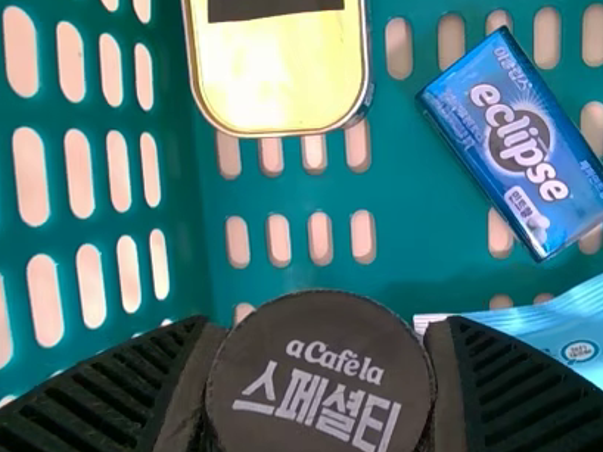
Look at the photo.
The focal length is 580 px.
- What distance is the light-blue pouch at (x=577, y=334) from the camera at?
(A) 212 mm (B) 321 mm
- (A)
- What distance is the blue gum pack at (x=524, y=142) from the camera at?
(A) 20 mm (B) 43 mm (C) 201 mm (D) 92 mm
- (C)
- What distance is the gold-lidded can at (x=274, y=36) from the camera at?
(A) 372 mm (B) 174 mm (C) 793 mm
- (B)
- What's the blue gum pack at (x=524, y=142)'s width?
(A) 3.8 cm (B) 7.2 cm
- (A)
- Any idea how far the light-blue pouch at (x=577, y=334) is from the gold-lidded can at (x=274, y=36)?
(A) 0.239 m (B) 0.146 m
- (B)
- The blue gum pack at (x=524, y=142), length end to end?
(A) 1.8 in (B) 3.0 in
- (B)
